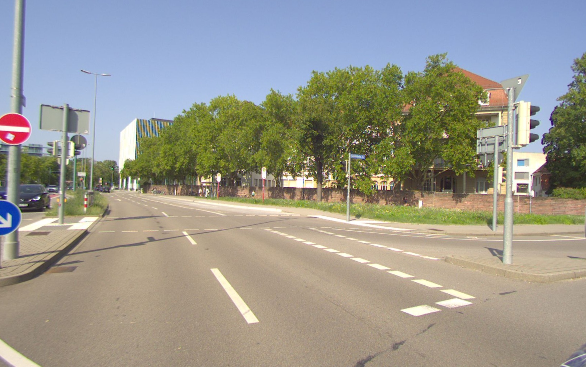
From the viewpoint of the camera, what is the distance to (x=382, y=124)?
55.5m

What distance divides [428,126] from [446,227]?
33.0 meters

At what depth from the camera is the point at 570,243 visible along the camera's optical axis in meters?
13.7

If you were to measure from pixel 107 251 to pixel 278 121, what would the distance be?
156 ft

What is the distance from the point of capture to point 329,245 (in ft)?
32.1

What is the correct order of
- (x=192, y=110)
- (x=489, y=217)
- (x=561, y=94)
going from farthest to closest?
(x=192, y=110), (x=561, y=94), (x=489, y=217)

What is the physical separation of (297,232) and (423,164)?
40431mm

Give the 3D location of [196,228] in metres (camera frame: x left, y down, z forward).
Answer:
(3.53, 1.57, 13.06)

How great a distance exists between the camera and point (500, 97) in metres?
55.6

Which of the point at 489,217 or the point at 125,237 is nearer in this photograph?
the point at 125,237

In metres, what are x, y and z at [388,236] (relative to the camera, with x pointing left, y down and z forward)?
(-3.33, 1.77, 12.62)

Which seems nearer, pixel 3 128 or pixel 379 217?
pixel 3 128

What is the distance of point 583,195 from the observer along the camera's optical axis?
42.2m

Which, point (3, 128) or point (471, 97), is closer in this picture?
point (3, 128)

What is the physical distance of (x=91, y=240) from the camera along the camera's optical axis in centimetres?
965

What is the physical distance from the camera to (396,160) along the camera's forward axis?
44038 mm

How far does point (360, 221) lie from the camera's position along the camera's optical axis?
18.6m

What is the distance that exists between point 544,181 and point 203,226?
8777 centimetres

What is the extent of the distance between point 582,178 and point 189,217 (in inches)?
2893

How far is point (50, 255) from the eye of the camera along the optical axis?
6991mm

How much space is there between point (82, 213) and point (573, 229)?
26.1 meters

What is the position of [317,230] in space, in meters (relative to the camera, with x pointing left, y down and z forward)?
(-0.92, 1.66, 13.42)

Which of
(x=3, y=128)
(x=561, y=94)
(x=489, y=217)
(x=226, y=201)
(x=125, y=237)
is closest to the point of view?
(x=3, y=128)
